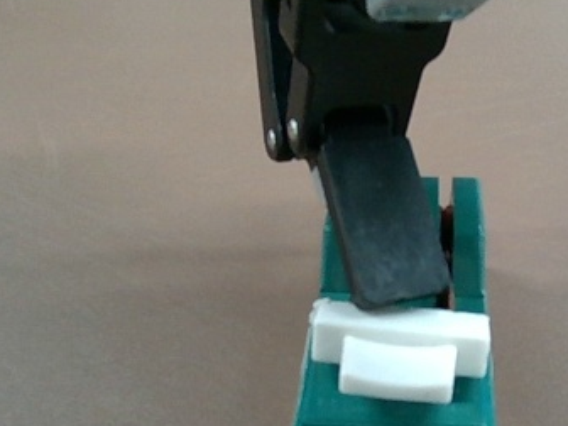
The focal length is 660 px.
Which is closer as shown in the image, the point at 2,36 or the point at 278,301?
the point at 278,301

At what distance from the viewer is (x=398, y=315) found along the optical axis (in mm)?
142

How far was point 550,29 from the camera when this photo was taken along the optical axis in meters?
0.403

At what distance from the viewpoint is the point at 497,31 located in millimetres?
405

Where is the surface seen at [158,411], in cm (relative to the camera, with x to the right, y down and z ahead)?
(-3.4, 5.5, 18.3)

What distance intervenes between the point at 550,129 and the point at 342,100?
18.6cm

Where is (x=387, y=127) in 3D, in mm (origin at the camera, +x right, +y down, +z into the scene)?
(25, -20, 155)

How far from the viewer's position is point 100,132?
327 millimetres

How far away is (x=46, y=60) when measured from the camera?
1.332 feet

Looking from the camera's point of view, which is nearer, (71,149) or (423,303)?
(423,303)

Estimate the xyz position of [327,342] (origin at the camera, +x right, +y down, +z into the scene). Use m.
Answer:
(0.010, 0.029, 0.144)

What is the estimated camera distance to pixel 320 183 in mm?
163

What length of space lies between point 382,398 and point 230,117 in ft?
0.700

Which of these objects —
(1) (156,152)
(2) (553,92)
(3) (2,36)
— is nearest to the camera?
(1) (156,152)

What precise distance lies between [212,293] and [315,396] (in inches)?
3.41

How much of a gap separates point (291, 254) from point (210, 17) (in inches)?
10.25

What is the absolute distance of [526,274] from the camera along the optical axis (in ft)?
0.706

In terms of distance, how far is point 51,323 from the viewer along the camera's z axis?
21.8cm

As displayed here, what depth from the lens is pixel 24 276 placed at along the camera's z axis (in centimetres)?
24.0

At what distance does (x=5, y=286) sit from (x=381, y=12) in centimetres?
16.9

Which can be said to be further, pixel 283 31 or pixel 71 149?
pixel 71 149

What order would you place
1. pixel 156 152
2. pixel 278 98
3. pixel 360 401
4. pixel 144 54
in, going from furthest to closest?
pixel 144 54 → pixel 156 152 → pixel 278 98 → pixel 360 401

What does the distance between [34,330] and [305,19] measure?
0.450 feet
